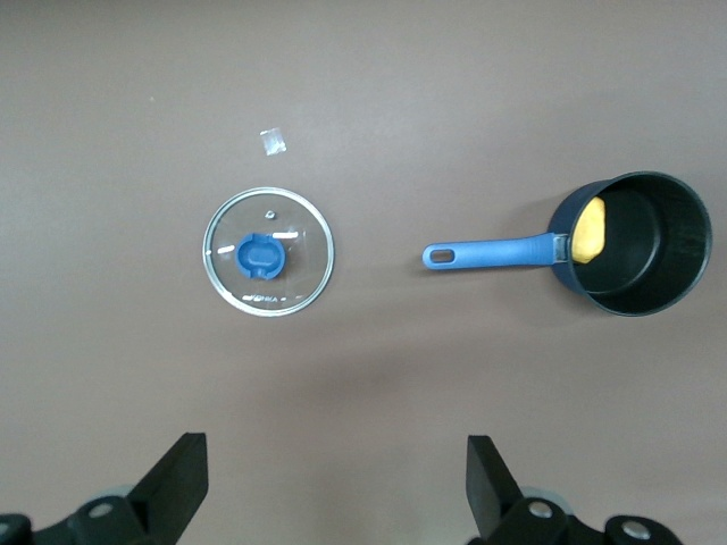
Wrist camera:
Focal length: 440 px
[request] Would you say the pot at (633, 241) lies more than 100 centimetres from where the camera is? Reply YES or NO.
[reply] NO
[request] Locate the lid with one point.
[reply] (269, 251)
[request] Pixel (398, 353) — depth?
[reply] Maybe 61.0 centimetres.
